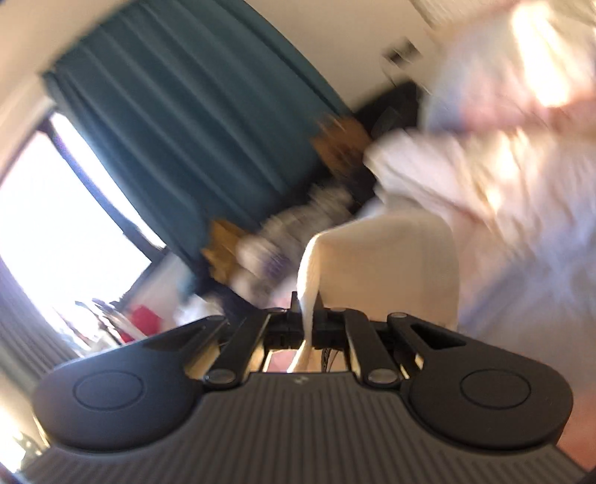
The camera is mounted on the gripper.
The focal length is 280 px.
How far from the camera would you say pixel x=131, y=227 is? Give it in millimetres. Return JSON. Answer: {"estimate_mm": 1526}
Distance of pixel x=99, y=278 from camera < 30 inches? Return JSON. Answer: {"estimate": false}
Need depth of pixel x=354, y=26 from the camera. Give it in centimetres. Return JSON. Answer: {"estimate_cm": 120.1}
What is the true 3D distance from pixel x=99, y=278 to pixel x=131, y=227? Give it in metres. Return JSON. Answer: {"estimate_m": 0.437}
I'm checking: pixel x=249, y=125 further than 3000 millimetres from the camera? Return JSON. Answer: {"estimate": false}
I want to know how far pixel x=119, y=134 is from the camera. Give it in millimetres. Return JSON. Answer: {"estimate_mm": 1248}
